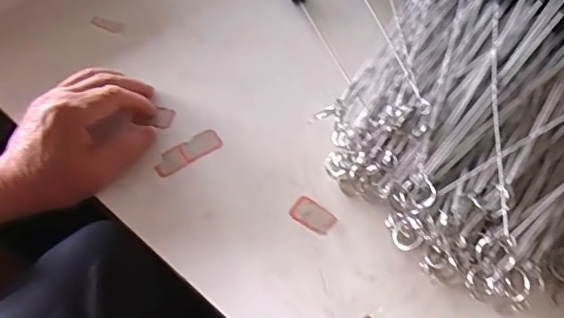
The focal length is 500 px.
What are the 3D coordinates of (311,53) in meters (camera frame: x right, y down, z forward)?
(0.030, -0.108, 0.512)

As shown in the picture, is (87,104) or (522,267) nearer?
(522,267)

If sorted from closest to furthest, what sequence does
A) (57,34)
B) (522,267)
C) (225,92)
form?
(522,267) < (225,92) < (57,34)

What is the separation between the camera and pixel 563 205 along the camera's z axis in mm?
362

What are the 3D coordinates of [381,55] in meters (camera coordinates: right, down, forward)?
(0.089, -0.092, 0.443)

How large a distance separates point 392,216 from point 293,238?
82 millimetres

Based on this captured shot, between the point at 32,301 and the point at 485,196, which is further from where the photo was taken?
the point at 32,301

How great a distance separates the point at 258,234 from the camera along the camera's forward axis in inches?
15.90

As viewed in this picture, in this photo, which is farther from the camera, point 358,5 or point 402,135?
point 358,5

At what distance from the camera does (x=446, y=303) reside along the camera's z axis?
370 millimetres

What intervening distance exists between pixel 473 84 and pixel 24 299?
476mm

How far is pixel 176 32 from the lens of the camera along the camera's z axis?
22.29 inches

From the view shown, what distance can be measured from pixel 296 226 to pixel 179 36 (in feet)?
0.907

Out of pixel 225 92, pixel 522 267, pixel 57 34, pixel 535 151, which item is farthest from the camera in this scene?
pixel 57 34

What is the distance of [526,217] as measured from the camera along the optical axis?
1.164ft

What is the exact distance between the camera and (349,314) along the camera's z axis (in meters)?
0.368

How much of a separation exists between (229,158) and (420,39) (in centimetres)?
19.9

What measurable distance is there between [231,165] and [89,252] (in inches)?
9.61

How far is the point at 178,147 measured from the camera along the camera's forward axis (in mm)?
448

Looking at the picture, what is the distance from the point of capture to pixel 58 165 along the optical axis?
39.7cm

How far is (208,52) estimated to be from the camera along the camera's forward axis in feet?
1.793

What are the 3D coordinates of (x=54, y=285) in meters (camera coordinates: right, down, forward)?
(-0.236, 0.132, 0.536)

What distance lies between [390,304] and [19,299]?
37.8cm
